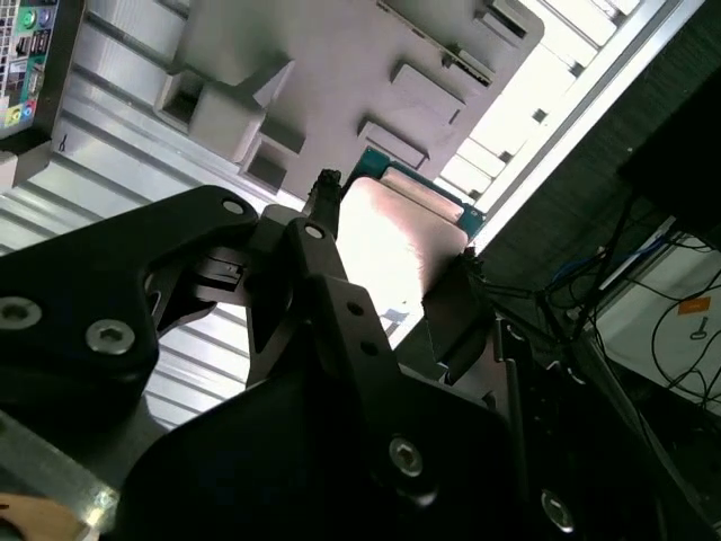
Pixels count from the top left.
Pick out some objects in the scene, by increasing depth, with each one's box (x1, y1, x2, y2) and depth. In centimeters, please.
1. white panel: [523, 0, 597, 66]; 31.8 cm
2. white panel: [87, 0, 185, 63]; 31.8 cm
3. white panel: [74, 24, 166, 106]; 32.8 cm
4. white panel: [501, 45, 576, 115]; 33.3 cm
5. white panel: [471, 97, 538, 156]; 35.4 cm
6. white panel: [457, 139, 505, 177]; 36.4 cm
7. white panel: [440, 156, 491, 193]; 37.5 cm
8. white panel: [29, 163, 139, 218]; 39.0 cm
9. white panel: [0, 197, 73, 234]; 40.1 cm
10. white panel: [8, 185, 92, 229]; 40.5 cm
11. white panel: [219, 303, 247, 322]; 46.1 cm
12. white panel: [187, 314, 249, 352]; 47.2 cm
13. white panel: [161, 329, 249, 382]; 50.0 cm
14. white panel: [157, 348, 244, 399]; 50.8 cm
15. white panel: [146, 372, 222, 413]; 51.9 cm
16. white panel: [146, 396, 196, 426]; 54.8 cm

